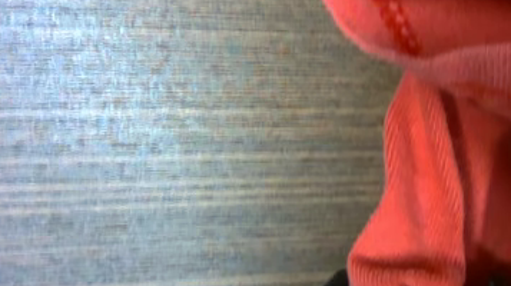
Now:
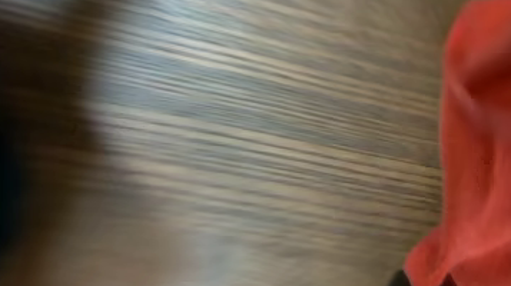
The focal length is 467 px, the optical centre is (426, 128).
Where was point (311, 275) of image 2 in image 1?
out of view
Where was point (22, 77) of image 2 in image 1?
out of view
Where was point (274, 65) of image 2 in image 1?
out of view
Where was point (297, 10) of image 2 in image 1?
out of view
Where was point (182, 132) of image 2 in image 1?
out of view
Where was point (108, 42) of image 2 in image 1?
out of view
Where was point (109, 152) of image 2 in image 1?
out of view
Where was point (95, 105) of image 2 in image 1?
out of view
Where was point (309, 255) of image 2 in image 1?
out of view
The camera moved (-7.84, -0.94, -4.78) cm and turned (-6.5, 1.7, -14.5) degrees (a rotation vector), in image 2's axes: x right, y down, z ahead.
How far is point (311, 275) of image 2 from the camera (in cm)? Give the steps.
In image 1: out of view, so can't triangulate
Depth by eye ≈ 14.2 cm
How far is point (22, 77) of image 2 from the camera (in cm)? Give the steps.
In image 1: out of view, so can't triangulate
Depth by eye ≈ 11.8 cm
